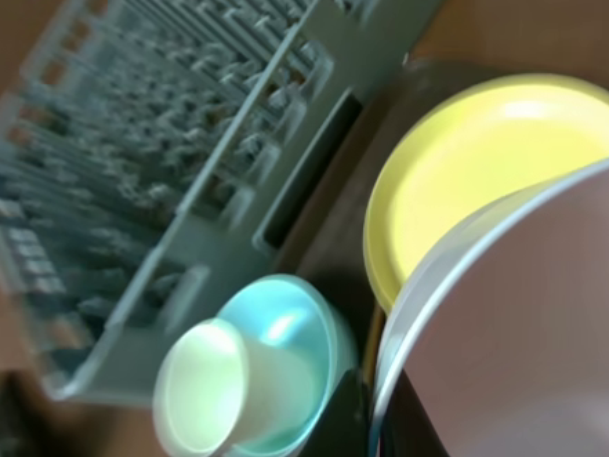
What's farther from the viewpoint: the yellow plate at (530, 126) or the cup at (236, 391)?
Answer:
yellow plate
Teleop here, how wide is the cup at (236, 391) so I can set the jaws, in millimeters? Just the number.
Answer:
95
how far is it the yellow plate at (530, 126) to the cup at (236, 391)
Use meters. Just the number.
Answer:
0.250
